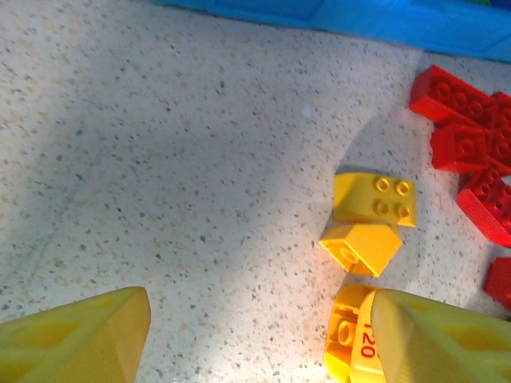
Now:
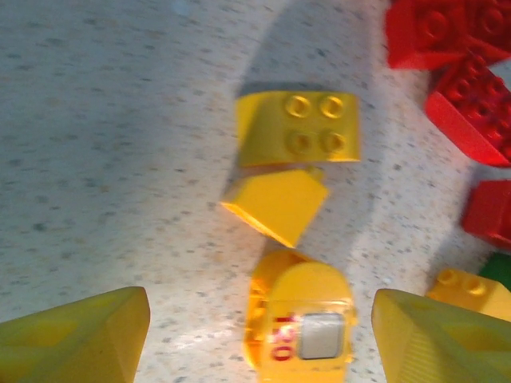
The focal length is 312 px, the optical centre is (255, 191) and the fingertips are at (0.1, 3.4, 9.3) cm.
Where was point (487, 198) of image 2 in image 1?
[503, 269]
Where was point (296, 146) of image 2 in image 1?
[379, 210]
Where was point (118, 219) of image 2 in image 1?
[252, 242]
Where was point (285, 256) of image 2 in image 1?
[362, 287]
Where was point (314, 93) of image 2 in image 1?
[391, 178]
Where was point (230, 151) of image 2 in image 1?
[328, 207]
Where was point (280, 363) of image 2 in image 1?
[366, 359]
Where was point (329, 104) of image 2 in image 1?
[401, 186]
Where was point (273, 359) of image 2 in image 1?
[361, 355]
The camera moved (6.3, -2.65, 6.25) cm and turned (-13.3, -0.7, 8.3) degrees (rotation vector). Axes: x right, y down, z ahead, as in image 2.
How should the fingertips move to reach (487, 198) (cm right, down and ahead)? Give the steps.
Same point in image 1: (503, 269)
Lens distortion: small
Without the rotation = (503, 269) rotated by (13.3, 0.7, -8.3) degrees = (508, 159)
Parallax in y = 159 - 198 = -39 px
Pixels from centre = 159 - 191 = -32 px
Depth = (focal length * move down - pixels from centre * move ahead) / parallax = (312 * (-2.65) - (-32) * 6.25) / (-39) = (-826.8 - (-200)) / (-39) = -626.8 / (-39) = 16.1 cm
Right of the camera ~ 12.2 cm
Down from the camera ~ 0.4 cm
Offset = (right, down, depth) - fingertips = (12.2, 0.4, 16.1) - (0.1, 3.4, 9.3) = (12.1, -3.0, 6.8) cm
Would closing now pinch that exact spot? no
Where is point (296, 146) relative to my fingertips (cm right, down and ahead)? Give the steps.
Same point in image 1: (379, 210)
Lens distortion: small
Without the rotation = (379, 210) rotated by (13.3, 0.7, -8.3) degrees = (382, 118)
Parallax in x = 382 - 296 = 86 px
Pixels from centre = 382 - 255 = 127 px
Depth = (focal length * move right - pixels from centre * move ahead) / parallax = (312 * 6.3 - 127 * 6.25) / 86 = (1965.6 - 793.75) / 86 = 1171.85 / 86 = 13.6 cm
Right of the camera = (x - centre x) * depth / focal length = (296 - 255) * 13.6 / 312 = 1.8 cm
Down from the camera = (y - centre y) * depth / focal length = (146 - 191) * 13.6 / 312 = -2.0 cm
Offset = (right, down, depth) - fingertips = (1.8, -2.0, 13.6) - (0.1, 3.4, 9.3) = (1.7, -5.4, 4.3) cm
Would closing now pinch that exact spot? no
